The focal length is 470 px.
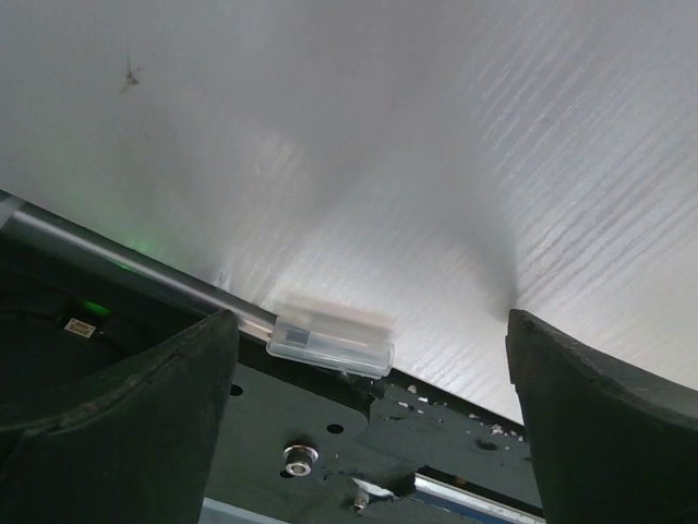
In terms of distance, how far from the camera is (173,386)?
0.104 m

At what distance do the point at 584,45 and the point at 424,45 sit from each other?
0.116 ft

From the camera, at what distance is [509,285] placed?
0.471 ft

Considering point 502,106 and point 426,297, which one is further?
point 426,297

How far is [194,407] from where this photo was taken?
116mm

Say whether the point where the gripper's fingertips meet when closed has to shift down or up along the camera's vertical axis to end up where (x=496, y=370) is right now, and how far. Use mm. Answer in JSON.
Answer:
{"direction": "down", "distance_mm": 21}

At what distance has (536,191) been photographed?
12.3cm

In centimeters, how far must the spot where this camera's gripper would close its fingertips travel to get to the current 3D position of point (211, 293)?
5.2

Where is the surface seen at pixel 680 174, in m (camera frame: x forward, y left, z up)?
(0.116, -0.086, 0.023)

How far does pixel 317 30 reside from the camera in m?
0.104

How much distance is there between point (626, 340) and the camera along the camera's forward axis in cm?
15.4

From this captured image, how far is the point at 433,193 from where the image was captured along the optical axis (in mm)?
126

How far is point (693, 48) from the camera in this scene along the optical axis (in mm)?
99

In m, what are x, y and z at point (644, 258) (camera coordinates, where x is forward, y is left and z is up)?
(0.133, -0.088, 0.001)

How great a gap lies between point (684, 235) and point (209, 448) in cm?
14.5

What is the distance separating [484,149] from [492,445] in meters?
0.132

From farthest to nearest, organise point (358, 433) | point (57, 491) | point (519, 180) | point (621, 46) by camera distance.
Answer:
point (358, 433), point (519, 180), point (621, 46), point (57, 491)

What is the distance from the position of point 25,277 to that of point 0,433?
0.321ft

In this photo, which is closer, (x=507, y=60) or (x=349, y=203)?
(x=507, y=60)

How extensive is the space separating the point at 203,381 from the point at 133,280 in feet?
0.155

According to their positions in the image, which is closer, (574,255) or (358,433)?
(574,255)

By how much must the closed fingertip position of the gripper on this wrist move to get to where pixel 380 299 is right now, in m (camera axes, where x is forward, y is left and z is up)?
(0.002, -0.003, 0.006)

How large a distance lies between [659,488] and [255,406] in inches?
5.38

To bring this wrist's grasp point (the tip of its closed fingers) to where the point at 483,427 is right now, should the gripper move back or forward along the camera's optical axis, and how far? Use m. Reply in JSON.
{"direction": "forward", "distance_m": 0.036}

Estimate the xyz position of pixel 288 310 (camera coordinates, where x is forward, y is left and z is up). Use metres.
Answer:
(0.157, 0.020, -0.016)

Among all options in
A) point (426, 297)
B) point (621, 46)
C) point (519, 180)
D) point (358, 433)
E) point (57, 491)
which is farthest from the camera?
point (358, 433)

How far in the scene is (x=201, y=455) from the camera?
0.121 metres
